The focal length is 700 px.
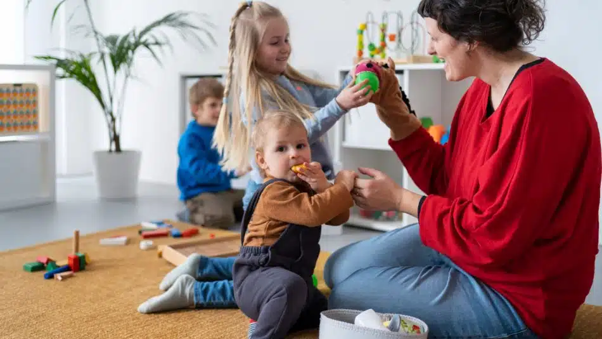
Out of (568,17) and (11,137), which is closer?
(568,17)

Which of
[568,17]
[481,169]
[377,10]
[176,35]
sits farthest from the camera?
[176,35]

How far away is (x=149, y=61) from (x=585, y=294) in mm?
3970

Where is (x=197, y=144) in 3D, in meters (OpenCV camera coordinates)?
(-0.53, -0.13, 3.56)

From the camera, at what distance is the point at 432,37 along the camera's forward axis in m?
1.55

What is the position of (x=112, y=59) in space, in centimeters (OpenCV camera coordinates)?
(-112, -65, 414)

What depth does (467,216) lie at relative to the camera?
1455 millimetres

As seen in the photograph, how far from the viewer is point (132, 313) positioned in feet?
6.58

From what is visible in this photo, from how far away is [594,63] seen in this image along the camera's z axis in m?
2.94

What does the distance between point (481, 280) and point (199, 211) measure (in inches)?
81.7

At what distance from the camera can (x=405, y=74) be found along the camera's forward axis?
318cm

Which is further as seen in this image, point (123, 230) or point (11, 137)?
point (11, 137)

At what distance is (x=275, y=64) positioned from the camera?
2.22m

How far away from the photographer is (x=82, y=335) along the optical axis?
1823 mm

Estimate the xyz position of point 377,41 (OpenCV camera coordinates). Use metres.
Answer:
(0.40, -0.67, 3.66)

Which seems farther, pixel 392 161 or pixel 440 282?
pixel 392 161

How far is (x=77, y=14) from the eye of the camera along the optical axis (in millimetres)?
5246

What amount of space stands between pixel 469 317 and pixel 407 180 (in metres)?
1.67

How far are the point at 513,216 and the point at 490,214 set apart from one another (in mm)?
44

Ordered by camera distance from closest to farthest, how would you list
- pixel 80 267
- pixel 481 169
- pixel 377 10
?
pixel 481 169 < pixel 80 267 < pixel 377 10

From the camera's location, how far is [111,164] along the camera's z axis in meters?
4.20

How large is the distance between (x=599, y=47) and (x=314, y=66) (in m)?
1.56

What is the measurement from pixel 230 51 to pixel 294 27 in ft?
6.02
